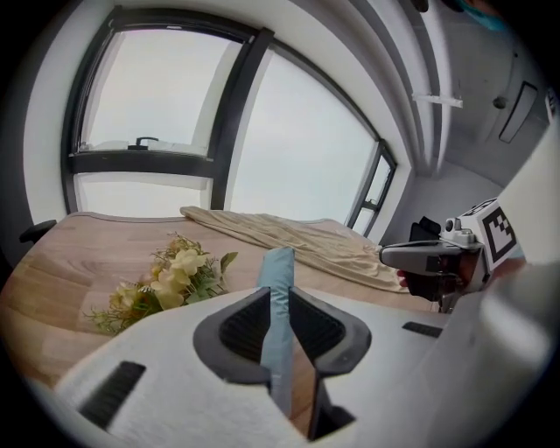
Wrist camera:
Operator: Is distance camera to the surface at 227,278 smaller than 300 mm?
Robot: yes
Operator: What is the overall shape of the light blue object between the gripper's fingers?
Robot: Long, narrow and roughly cylindrical
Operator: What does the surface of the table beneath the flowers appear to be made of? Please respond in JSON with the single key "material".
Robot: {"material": "wood"}
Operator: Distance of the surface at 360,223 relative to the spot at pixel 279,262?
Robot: 2336 mm
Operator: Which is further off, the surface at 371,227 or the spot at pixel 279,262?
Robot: the surface at 371,227
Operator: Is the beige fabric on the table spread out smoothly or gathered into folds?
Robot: Gathered into folds
